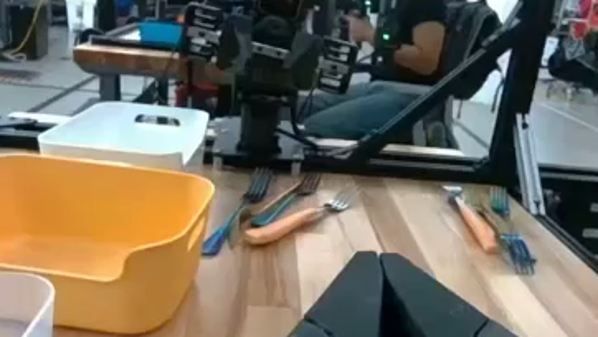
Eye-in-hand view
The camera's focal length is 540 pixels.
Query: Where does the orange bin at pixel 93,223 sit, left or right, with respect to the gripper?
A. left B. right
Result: A. left
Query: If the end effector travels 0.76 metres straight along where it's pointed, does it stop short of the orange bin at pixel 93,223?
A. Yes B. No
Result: B. No
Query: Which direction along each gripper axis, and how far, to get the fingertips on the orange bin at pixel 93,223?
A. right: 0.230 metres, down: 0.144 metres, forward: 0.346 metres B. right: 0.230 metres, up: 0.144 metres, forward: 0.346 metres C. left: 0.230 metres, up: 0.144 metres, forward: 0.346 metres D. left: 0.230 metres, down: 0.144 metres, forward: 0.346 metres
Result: D. left: 0.230 metres, down: 0.144 metres, forward: 0.346 metres
